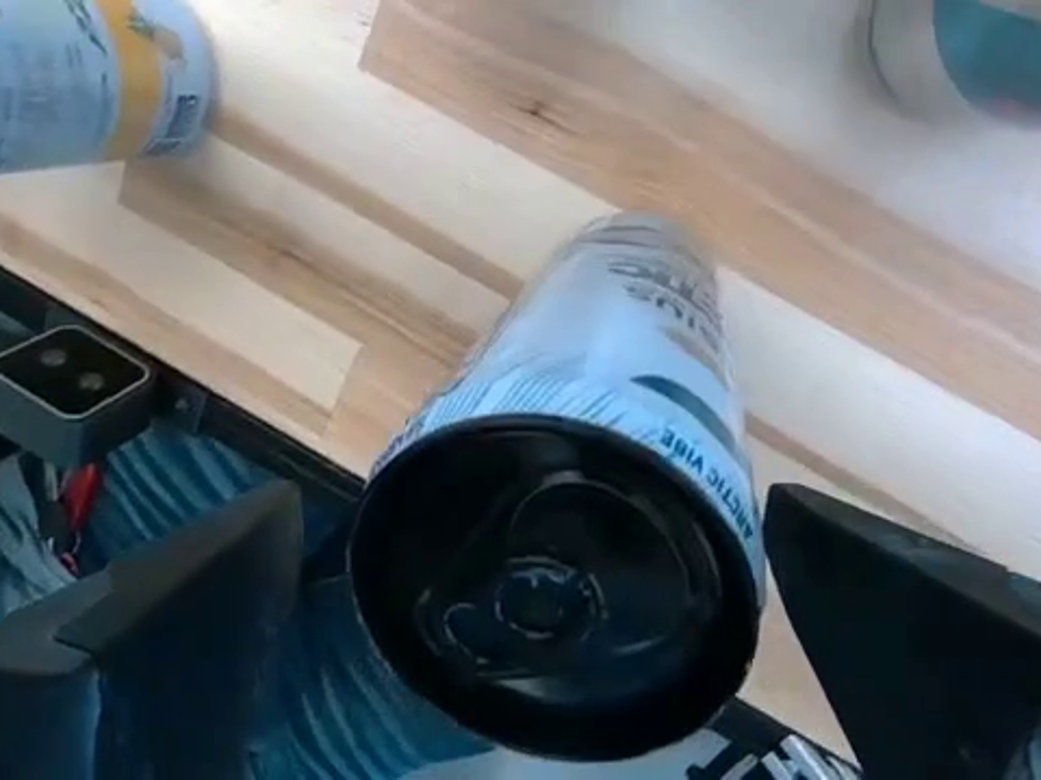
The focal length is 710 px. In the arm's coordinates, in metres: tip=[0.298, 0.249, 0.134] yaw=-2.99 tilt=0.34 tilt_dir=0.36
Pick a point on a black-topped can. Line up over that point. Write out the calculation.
Black-topped can: at (556, 551)
Spot straight below the gripper: (535, 516)
Offset right in the picture ≈ 0.007 m
Offset up in the picture ≈ 0.005 m, ignoring height (the point only appears below the landing spot because of the viewpoint)
Picture right, in the arm's axes = (cos(yaw), sin(yaw)) = (cos(-2.99), sin(-2.99)) = (-0.989, -0.151)
Picture up, in the arm's axes = (-sin(yaw), cos(yaw)) = (0.151, -0.989)
Move = offset right * picture right + offset up * picture up = 0.007 * (-0.989, -0.151) + 0.005 * (0.151, -0.989) = (-0.006, -0.006) m
Goal = tip + move = (0.298, 0.249) + (-0.006, -0.006) = (0.292, 0.243) m
Length of the move = sqrt((-0.006)^2 + (-0.006)^2) = 0.008 m
Lined up before the move (within 0.02 m)? 0.008 < 0.02, so yes
